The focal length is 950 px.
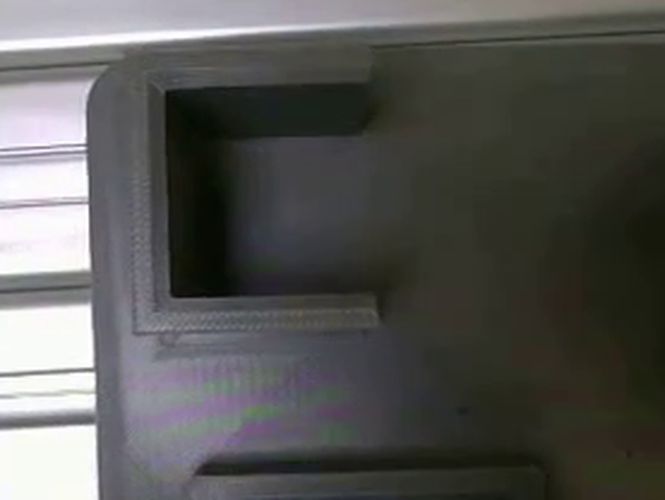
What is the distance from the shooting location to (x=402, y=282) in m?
0.163

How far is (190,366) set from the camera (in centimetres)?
16.1

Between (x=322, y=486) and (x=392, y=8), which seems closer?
(x=322, y=486)

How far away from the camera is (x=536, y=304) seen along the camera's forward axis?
0.536 feet

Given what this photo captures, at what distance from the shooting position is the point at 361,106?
0.474 feet

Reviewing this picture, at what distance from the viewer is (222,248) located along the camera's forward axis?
16.3cm

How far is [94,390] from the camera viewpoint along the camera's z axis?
0.548 feet

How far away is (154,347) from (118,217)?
2.3 centimetres

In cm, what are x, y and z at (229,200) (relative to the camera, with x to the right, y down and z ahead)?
(-1.8, -0.8, 16.4)

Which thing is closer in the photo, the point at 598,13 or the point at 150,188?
the point at 150,188

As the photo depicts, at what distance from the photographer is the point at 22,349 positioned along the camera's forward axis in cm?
16.7

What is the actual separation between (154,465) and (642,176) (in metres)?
0.097

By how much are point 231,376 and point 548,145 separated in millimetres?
67

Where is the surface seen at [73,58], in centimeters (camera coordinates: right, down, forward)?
(-4.6, -3.4, 17.1)

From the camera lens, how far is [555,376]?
0.533 ft

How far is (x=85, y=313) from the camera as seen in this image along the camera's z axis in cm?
16.7

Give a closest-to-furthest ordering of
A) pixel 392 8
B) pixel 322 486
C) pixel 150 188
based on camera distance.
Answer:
pixel 150 188 < pixel 322 486 < pixel 392 8

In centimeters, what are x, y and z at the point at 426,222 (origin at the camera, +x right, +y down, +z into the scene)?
(1.6, -0.5, 16.4)

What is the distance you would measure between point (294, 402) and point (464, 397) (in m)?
0.029

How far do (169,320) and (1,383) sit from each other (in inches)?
2.33

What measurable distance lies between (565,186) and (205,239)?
62 millimetres

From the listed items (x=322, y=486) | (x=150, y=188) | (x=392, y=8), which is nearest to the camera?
(x=150, y=188)
